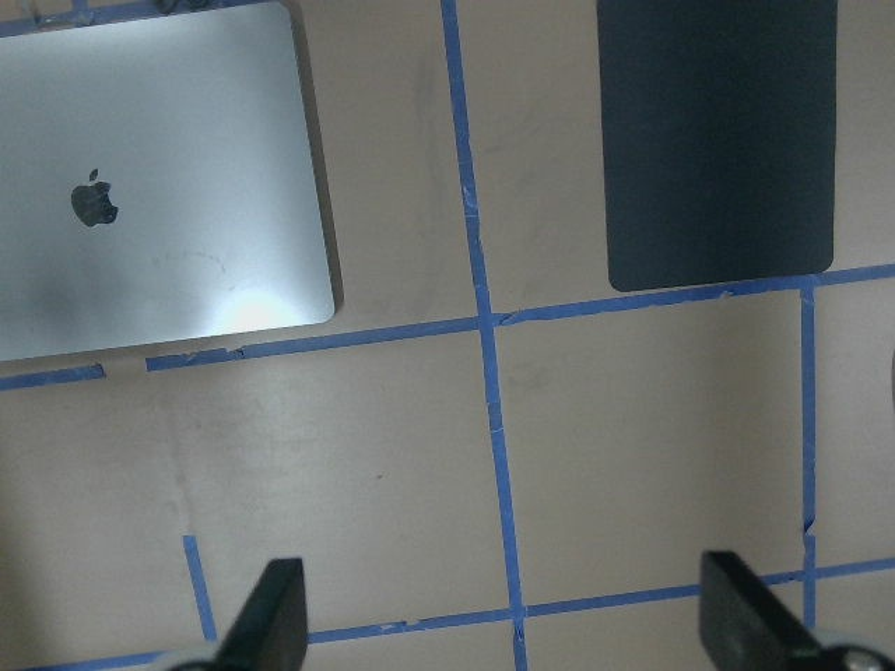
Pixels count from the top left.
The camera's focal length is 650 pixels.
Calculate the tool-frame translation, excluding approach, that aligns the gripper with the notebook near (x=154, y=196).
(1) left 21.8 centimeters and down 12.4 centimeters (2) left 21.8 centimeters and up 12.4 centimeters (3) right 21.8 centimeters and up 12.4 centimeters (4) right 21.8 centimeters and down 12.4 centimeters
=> (2) left 21.8 centimeters and up 12.4 centimeters
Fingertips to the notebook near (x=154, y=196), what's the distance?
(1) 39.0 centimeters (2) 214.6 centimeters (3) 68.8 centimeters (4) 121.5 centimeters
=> (1) 39.0 centimeters
